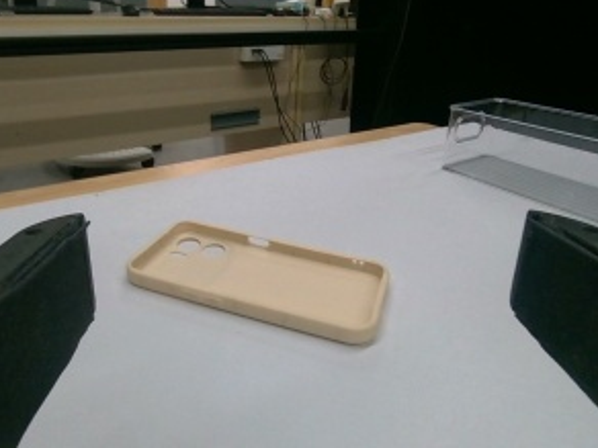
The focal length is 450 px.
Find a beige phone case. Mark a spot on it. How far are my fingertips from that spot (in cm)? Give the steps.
Where the fingertips would meet: pixel (292, 232), depth ≈ 11.4 cm
Beige phone case: pixel (271, 283), depth ≈ 30.2 cm
Forward = object depth - fingertip depth = 30.2 - 11.4 = 18.8 cm
Right of the fingertips ≈ 0.2 cm
Down from the fingertips ≈ 4.7 cm
Straight-line distance = sqrt(forward^2 + right^2 + down^2) = sqrt(18.8^2 + 0.2^2 + 4.7^2) = 19.4 cm
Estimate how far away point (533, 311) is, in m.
0.087
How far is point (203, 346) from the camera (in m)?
0.245
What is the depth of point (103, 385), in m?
0.218
